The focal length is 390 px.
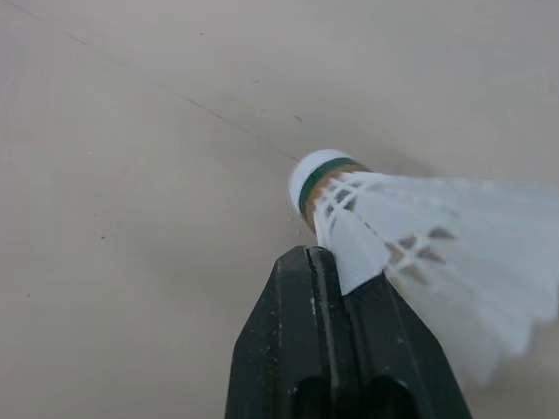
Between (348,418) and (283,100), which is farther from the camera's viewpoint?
(283,100)

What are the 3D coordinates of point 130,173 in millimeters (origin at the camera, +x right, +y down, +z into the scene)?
(-61, -15, 161)

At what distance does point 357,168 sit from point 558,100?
0.146 meters

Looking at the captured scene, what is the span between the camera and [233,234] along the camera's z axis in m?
0.138

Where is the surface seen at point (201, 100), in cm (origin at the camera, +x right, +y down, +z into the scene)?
(-3.8, -5.3, 19.1)

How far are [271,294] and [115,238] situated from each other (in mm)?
92

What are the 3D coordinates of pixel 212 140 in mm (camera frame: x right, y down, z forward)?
(-30, -30, 173)

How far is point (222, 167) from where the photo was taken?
162 mm

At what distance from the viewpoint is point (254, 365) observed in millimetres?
58

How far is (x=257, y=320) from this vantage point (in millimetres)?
65

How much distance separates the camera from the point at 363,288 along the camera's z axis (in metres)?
0.067

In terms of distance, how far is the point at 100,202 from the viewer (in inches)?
5.98

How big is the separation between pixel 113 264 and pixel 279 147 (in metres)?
0.081

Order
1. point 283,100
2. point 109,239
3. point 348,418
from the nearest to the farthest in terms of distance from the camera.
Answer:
1. point 348,418
2. point 109,239
3. point 283,100

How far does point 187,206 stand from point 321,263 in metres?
0.086

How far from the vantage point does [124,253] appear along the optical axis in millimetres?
136

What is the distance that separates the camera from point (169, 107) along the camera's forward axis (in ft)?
0.617

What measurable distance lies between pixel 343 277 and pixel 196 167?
4.20 inches

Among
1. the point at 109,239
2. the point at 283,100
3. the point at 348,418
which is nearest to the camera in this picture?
the point at 348,418

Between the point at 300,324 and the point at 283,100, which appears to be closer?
the point at 300,324

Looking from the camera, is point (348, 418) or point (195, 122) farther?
point (195, 122)

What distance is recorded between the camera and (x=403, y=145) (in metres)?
0.170

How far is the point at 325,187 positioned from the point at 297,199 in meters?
0.017
